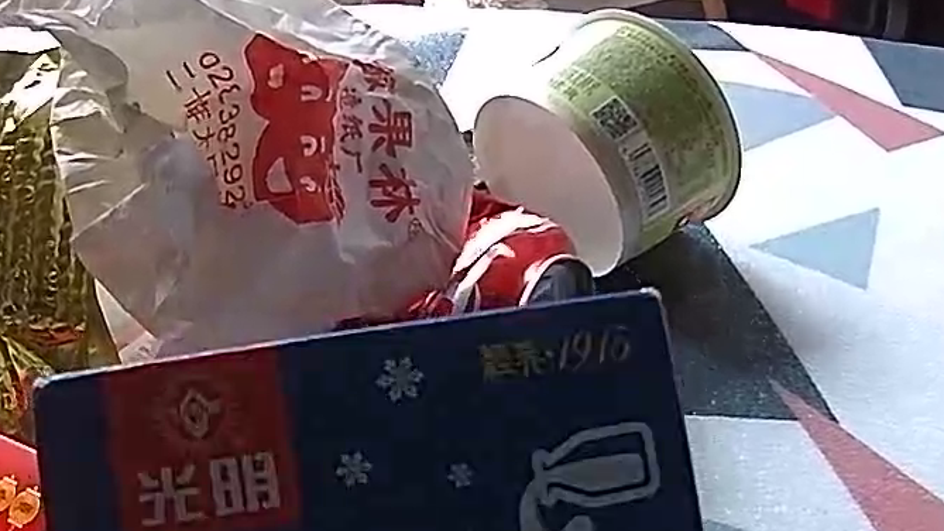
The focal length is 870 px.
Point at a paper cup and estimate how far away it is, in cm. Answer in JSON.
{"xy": [621, 140], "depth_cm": 25.3}
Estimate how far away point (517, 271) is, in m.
0.220
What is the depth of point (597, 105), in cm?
25.4
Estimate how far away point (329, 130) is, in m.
0.205
